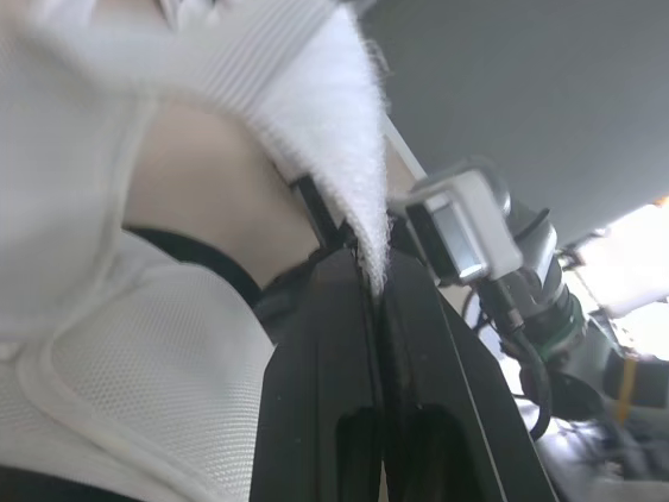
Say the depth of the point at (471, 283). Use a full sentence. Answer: In camera coordinates, the point at (471, 283) has a depth of 20.5 cm.
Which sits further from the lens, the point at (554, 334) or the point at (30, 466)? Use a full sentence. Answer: Of the pair the point at (30, 466) and the point at (554, 334), the one farther out is the point at (554, 334).
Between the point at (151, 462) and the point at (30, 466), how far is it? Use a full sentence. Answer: In the real scene, the point at (30, 466) and the point at (151, 462) are separated by 2.6 cm, point to point.
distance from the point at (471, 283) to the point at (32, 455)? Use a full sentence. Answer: The point at (471, 283) and the point at (32, 455) are 16.7 cm apart.
